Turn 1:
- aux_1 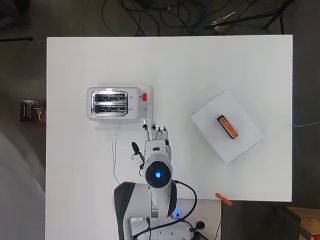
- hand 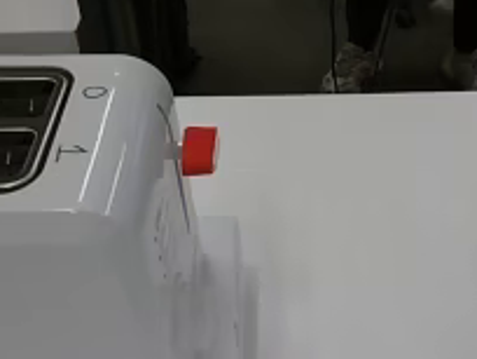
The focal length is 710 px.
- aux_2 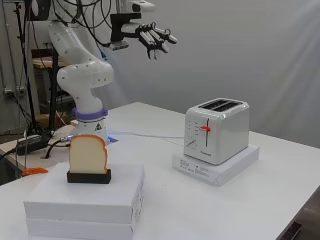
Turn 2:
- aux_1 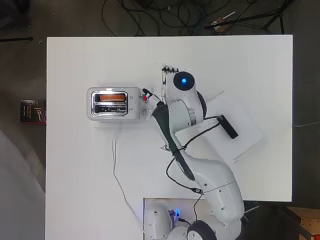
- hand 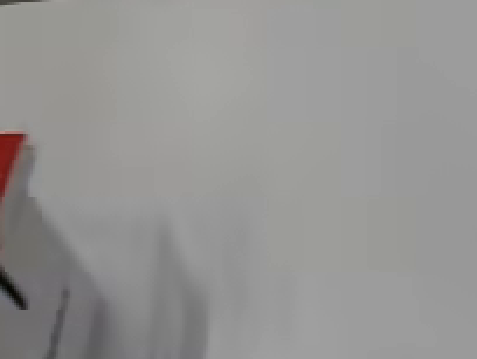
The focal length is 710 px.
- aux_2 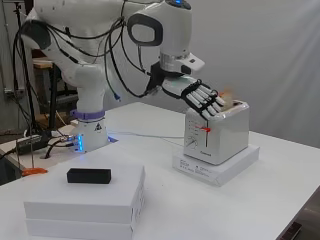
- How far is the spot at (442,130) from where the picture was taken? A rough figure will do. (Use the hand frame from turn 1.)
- 72 cm
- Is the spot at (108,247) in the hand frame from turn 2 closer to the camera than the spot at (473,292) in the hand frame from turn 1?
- Yes
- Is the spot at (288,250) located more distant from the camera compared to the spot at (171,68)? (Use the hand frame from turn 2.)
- No
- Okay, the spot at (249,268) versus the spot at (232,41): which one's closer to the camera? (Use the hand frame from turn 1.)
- The spot at (249,268)
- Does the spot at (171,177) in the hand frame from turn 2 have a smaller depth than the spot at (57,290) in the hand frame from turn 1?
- No
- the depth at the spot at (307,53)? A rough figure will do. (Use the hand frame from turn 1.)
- 236 cm
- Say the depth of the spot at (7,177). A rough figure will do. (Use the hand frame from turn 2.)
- 18 cm
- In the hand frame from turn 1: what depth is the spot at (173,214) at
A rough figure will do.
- 41 cm
